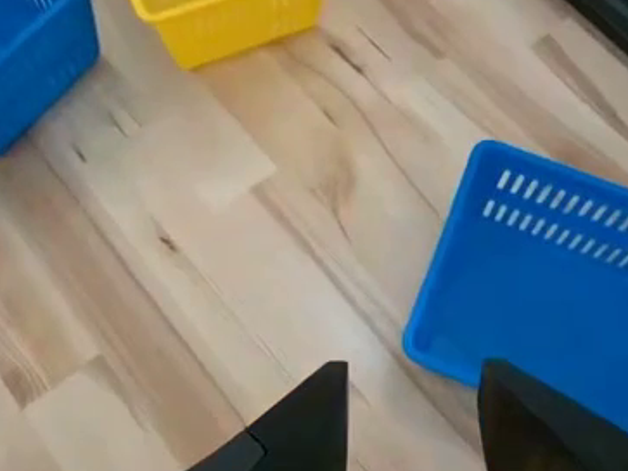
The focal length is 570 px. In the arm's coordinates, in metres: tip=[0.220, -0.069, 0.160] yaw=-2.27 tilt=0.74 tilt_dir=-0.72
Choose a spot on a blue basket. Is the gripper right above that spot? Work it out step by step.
Blue basket: pixel (595, 286)
Where the gripper would land: (376, 462)
Offset right in the picture ≈ 0.117 m
Offset up in the picture ≈ 0.089 m
Picture right, in the arm's axes = (cos(yaw), sin(yaw)) = (cos(-2.27), sin(-2.27)) = (-0.644, -0.765)
Picture up, in the arm's axes = (-sin(yaw), cos(yaw)) = (0.765, -0.644)
Move = offset right * picture right + offset up * picture up = 0.117 * (-0.644, -0.765) + 0.089 * (0.765, -0.644) = (-0.007, -0.147) m
Target = tip + move = (0.220, -0.069) + (-0.007, -0.147) = (0.213, -0.216) m
Length of the move = sqrt((-0.007)^2 + (-0.147)^2) = 0.147 m
Lined up (within 0.02 m)? 0.147 >= 0.02, so no
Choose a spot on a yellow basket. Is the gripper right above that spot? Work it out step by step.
Yellow basket: pixel (215, 14)
Where the gripper would land: (376, 462)
Offset right in the picture ≈ -0.087 m
Offset up in the picture ≈ 0.228 m
Picture right, in the arm's axes = (cos(yaw), sin(yaw)) = (cos(-2.27), sin(-2.27)) = (-0.644, -0.765)
Picture up, in the arm's axes = (-sin(yaw), cos(yaw)) = (0.765, -0.644)
Move = offset right * picture right + offset up * picture up = -0.087 * (-0.644, -0.765) + 0.228 * (0.765, -0.644) = (0.230, -0.080) m
Target = tip + move = (0.220, -0.069) + (0.230, -0.080) = (0.450, -0.149) m
Length of the move = sqrt(0.230^2 + (-0.080)^2) = 0.244 m
Lined up (within 0.02 m)? 0.244 >= 0.02, so no
